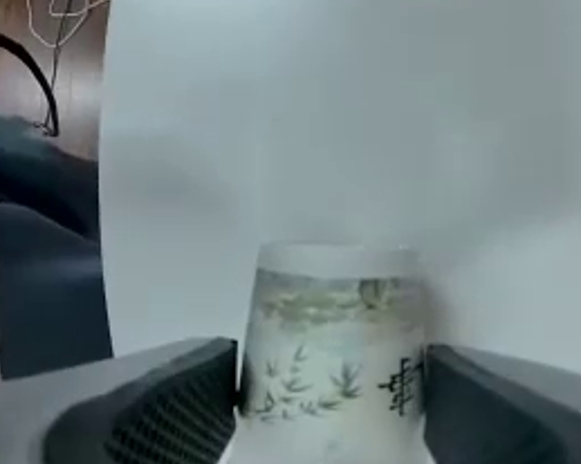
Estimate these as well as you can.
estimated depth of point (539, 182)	124 millimeters.
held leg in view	No.
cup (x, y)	(330, 346)
